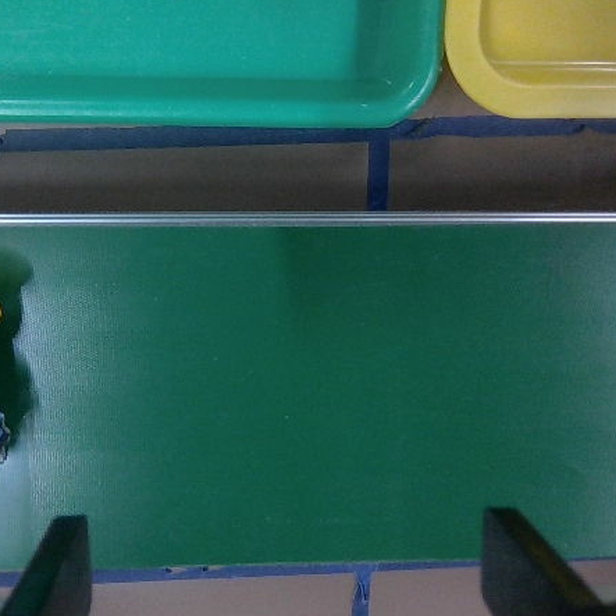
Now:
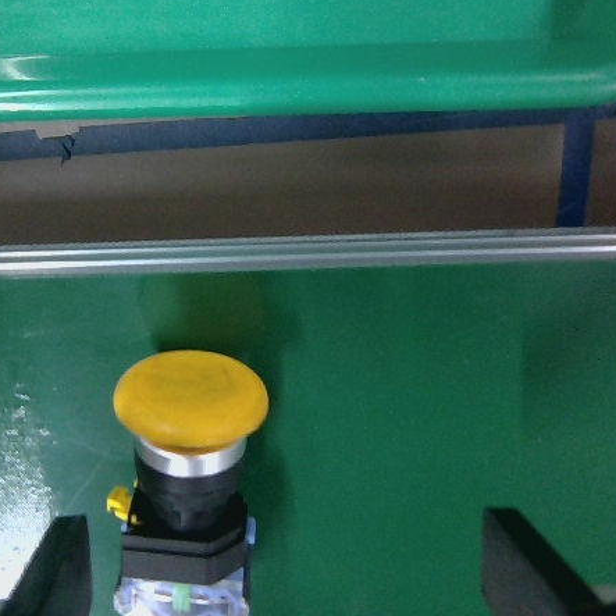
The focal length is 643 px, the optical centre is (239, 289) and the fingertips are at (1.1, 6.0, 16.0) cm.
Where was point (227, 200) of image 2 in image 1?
[118, 190]
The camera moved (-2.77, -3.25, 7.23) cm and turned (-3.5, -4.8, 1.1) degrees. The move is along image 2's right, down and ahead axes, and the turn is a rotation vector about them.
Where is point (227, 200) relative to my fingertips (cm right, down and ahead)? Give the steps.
Match in image 1: (118, 190)
Lens distortion: small
With the camera's turn undone = (118, 190) rotated by (3.5, 4.8, -1.1) degrees = (170, 153)
Disparity in x = 170 - 227 = -57 px
Pixels from centre = 170 - 239 = -69 px
Depth = (focal length · move right - pixels from centre · move ahead) / disparity = (643 · (-2.77) - (-69) · 7.23) / (-57) = (-1781.11 - (-498.87)) / (-57) = -1282.24 / (-57) = 22.5 cm
Right of the camera = (x - centre x) · depth / focal length = (227 - 239) · 22.5 / 643 = -0.4 cm
Down from the camera = (y - centre y) · depth / focal length = (200 - 289) · 22.5 / 643 = -3.1 cm
Offset = (right, down, depth) - fingertips = (-0.4, -3.1, 22.5) - (1.1, 6.0, 16.0) = (-1.5, -9.1, 6.5) cm
Would the fingertips close on that exact spot? no
